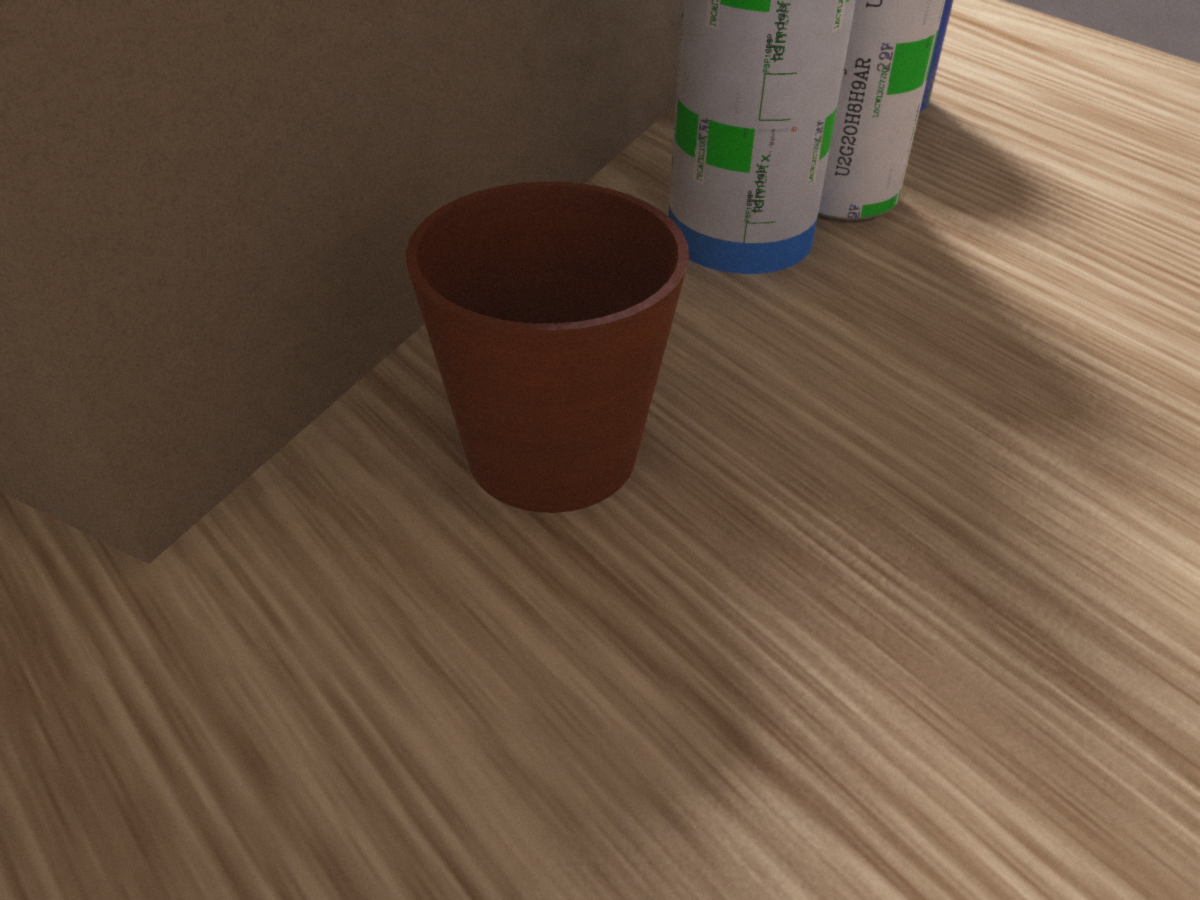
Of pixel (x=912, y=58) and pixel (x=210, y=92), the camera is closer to pixel (x=210, y=92).
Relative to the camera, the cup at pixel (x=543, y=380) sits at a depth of 28 cm.
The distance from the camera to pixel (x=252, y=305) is 31 cm.
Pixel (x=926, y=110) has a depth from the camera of 56 cm.
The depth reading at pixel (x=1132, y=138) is 54 cm.
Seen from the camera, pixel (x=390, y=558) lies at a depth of 31 cm.
